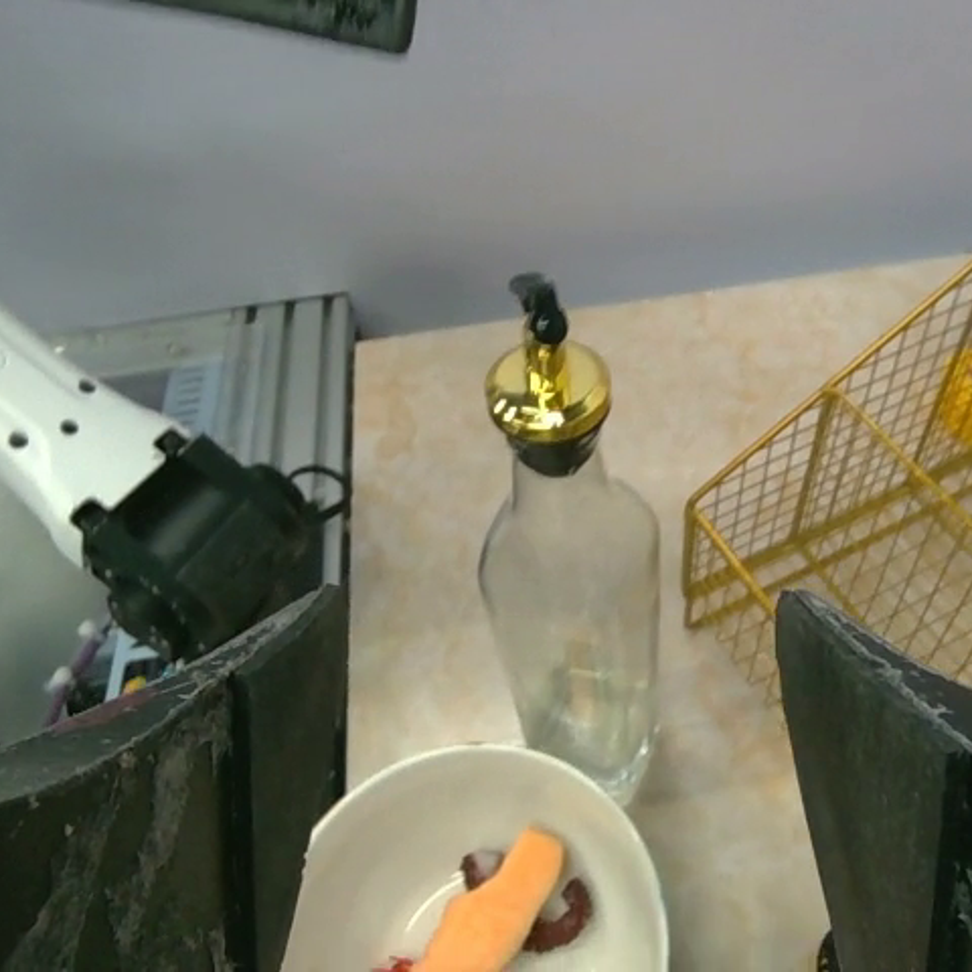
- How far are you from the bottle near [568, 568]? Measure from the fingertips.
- 13.8cm
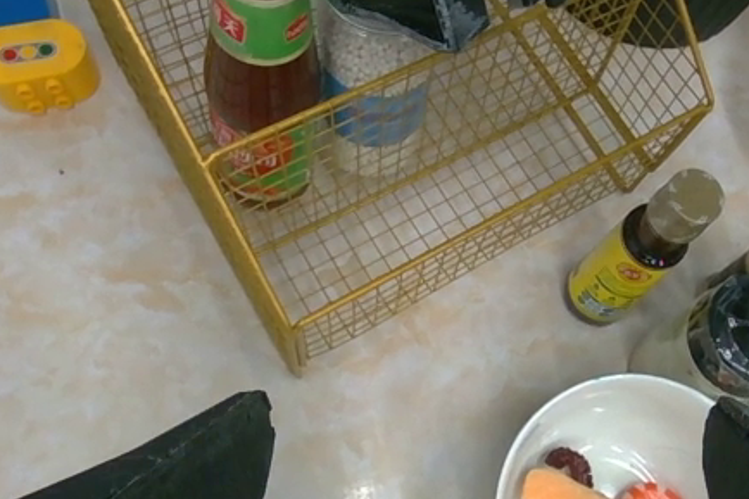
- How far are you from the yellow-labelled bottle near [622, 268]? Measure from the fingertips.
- 26.7cm
